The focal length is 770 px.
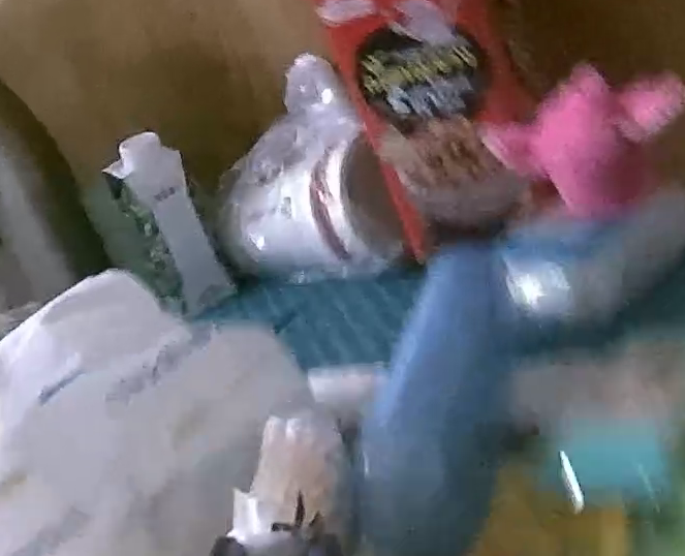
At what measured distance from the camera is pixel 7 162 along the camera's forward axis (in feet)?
1.779

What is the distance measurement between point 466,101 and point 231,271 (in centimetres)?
24.0

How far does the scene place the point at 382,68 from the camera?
393mm

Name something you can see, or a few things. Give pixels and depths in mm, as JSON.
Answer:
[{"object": "pink plush", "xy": [592, 132], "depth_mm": 315}]

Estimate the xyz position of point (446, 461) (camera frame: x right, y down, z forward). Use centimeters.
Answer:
(3.2, 5.4, 22.5)

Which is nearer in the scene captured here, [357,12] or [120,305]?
[120,305]

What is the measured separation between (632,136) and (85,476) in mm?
259

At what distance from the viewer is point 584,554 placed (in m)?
0.187

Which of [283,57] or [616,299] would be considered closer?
[616,299]

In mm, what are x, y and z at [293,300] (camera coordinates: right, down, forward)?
(-30, 14, 480)

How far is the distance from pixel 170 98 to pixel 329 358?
1.042ft

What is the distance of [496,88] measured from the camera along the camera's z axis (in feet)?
1.238

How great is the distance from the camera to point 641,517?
192 mm

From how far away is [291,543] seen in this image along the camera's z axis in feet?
0.427

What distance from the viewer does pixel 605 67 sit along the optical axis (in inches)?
17.48

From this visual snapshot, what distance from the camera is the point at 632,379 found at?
241mm

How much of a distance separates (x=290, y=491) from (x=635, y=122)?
0.243 metres

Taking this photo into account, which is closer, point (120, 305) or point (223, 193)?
point (120, 305)
